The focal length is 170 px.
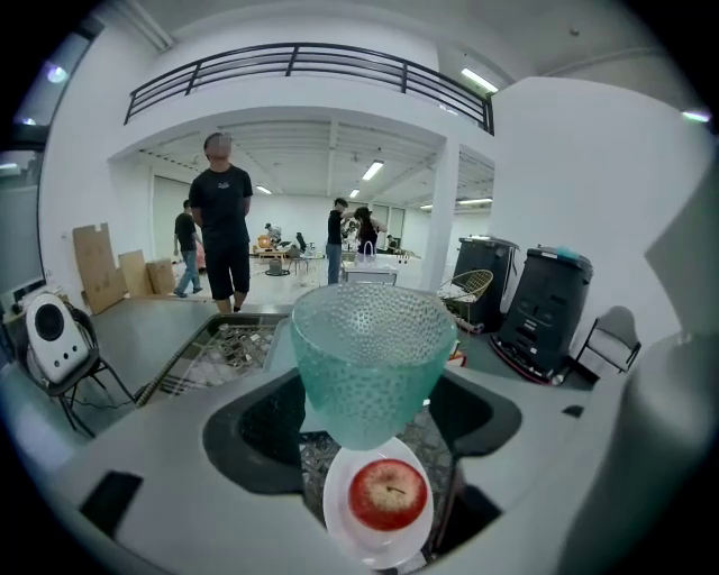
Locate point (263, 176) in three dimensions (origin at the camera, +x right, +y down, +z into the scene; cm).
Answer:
(-270.5, -305.8, 380.2)

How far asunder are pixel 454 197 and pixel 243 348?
2642 millimetres

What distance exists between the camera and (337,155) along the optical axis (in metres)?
2.939

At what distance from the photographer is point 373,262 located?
216.9 centimetres

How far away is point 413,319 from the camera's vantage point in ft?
0.301

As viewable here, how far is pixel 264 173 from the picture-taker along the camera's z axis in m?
3.593

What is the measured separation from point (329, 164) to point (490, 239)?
3.384 metres

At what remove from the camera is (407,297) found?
0.094 meters

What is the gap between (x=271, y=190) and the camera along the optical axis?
4692mm

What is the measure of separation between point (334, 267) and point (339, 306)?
9.119 ft

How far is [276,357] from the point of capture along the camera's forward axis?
32.8cm

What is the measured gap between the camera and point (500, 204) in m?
1.932

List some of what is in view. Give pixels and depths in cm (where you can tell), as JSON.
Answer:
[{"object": "person", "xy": [226, 219], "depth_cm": 96.6}, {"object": "red apple", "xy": [390, 494]}, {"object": "teal dimpled glass cup", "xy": [371, 365]}, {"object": "small white plate", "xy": [338, 514]}]

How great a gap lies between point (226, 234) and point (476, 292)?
6.691 ft

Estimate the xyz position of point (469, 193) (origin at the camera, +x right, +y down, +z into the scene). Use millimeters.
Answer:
(3055, -2686, 4008)

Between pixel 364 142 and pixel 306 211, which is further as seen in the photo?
pixel 306 211

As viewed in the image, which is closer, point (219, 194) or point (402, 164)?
point (219, 194)

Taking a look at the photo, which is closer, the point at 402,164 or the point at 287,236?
the point at 402,164
